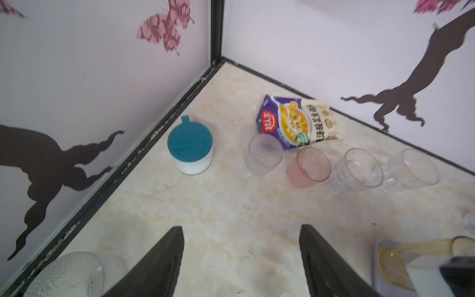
Horizontally, the gripper falls on this side of the teal lid at x=190, y=148 in the photo: right
the teal lid at x=190, y=148 is the destination; in depth from the camera, the snack bag at x=296, y=120 goes closer
Moving the teal lid at x=190, y=148 over to the snack bag at x=296, y=120 requires a horizontal shift in the frame to the right.
